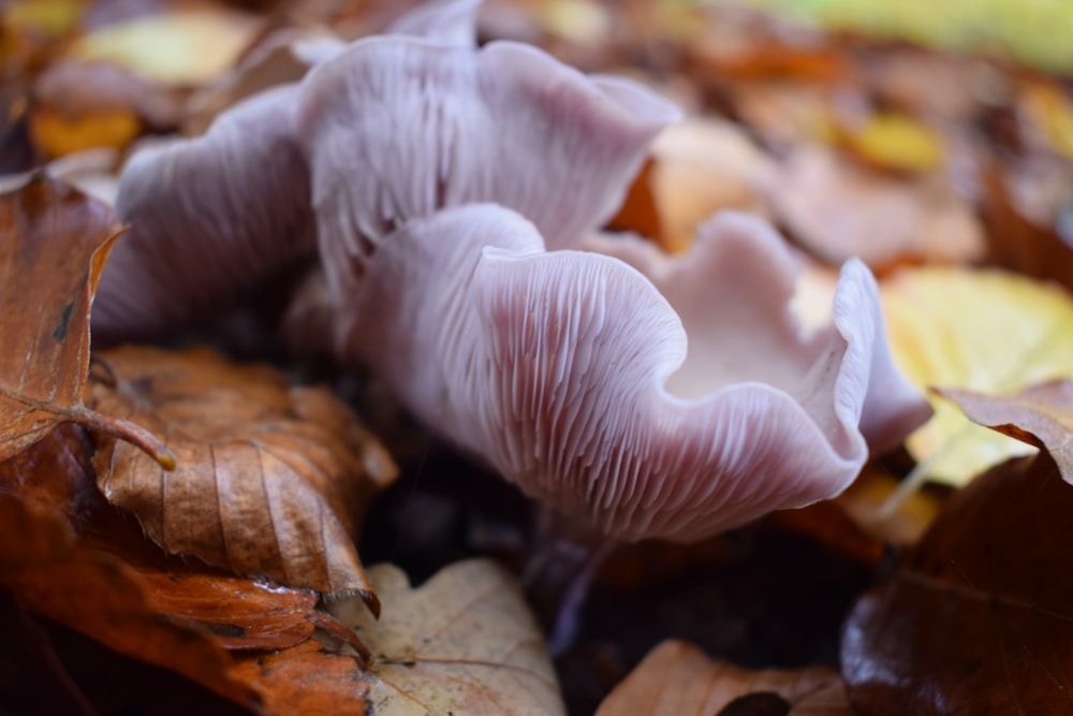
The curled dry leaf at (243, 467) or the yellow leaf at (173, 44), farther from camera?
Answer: The yellow leaf
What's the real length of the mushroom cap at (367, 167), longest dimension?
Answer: Around 9.7 cm
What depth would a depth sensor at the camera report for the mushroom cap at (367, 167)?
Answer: Around 17.4 cm
